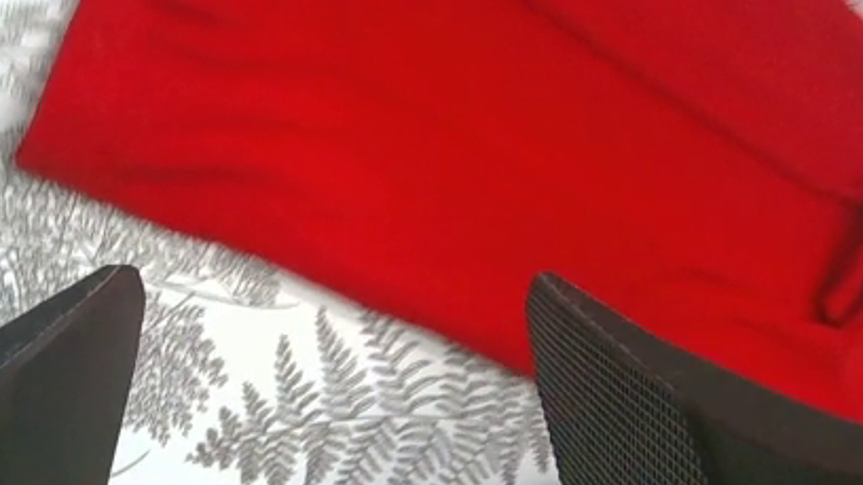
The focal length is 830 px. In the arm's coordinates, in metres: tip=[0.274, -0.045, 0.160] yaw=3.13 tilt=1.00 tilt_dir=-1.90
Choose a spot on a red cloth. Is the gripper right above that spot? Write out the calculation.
Red cloth: at (424, 39)
Going straight down, the gripper lands at: (141, 261)
Error right in the image: about 0.107 m
Error up in the image: about 0.085 m
Image right, in the arm's axes = (cos(yaw), sin(yaw)) = (cos(3.13), sin(3.13)) = (-1.000, 0.012)
Image up, in the arm's axes = (-sin(yaw), cos(yaw)) = (-0.012, -1.000)
Move = error right * image right + error up * image up = 0.107 * (-1.000, 0.012) + 0.085 * (-0.012, -1.000) = (-0.108, -0.084) m
Target = tip + move = (0.274, -0.045) + (-0.108, -0.084) = (0.166, -0.129) m
Distance to move = sqrt((-0.108)^2 + (-0.084)^2) = 0.137 m
Lined up (within 0.02 m)? 0.137 >= 0.02, so no
